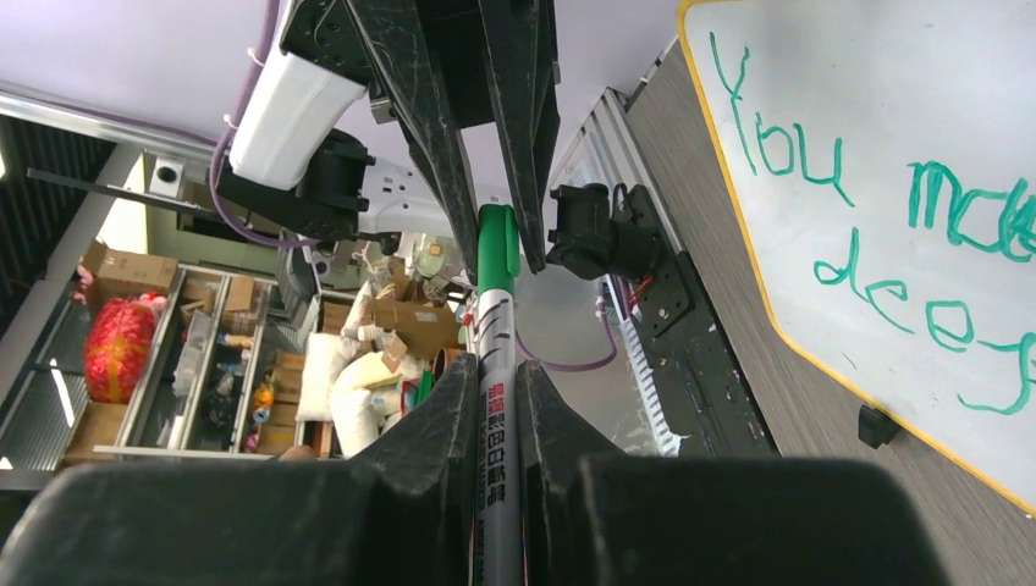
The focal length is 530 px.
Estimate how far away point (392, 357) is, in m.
3.270
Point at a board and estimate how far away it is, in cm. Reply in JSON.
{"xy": [880, 73], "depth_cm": 20.1}
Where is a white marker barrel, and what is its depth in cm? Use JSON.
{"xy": [495, 336], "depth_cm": 14.1}
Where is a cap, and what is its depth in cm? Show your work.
Location: (496, 244)
Opposite edges: (478, 250), (518, 249)
Size in pixels = √((518 − 478)² + (250 − 249)²) = 40 px
True size ≈ 1.3 cm
Depth = focal length × true size / size in pixels = 530 × 1.3 / 40 = 17.2 cm
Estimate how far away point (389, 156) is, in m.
0.816
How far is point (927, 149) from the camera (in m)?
0.202
